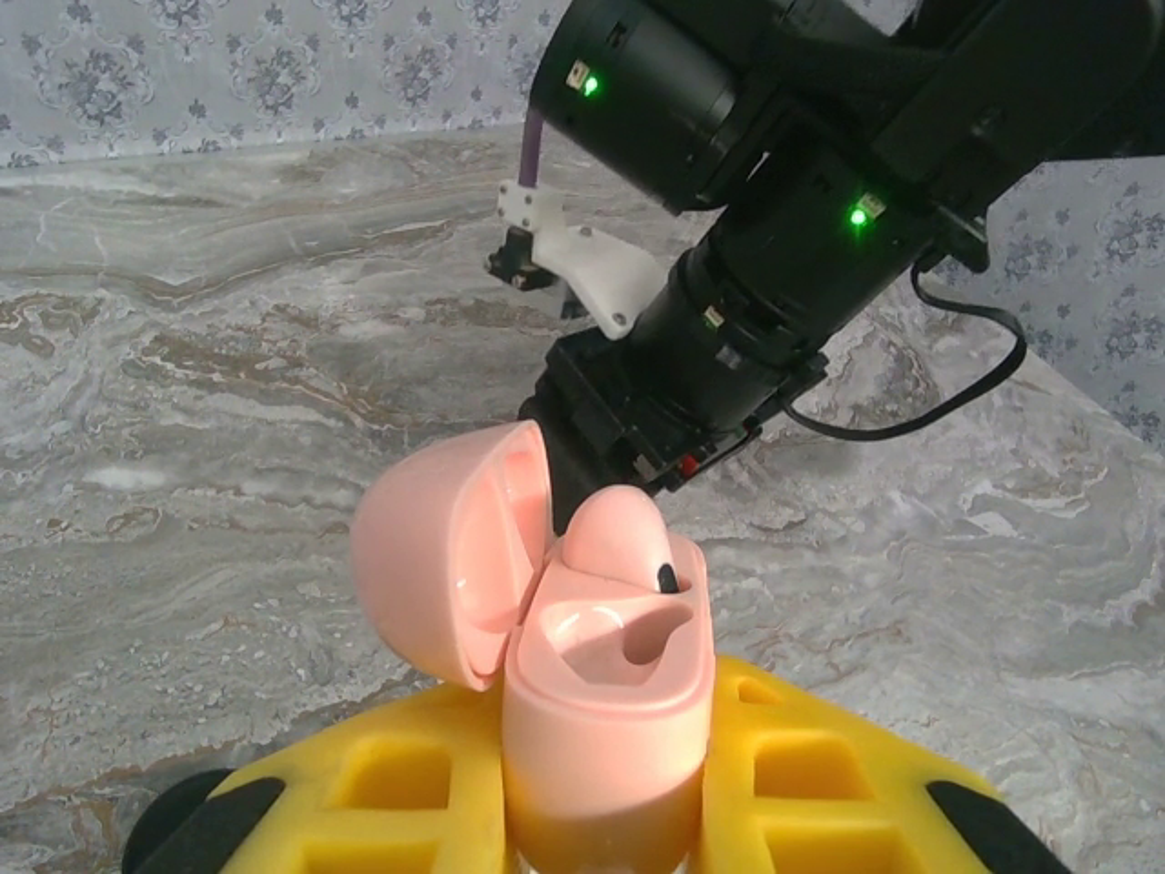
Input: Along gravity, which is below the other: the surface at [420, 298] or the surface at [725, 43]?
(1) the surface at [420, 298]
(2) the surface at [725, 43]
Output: (1)
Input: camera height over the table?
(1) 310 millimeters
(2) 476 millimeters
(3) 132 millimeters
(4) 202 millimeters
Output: (1)
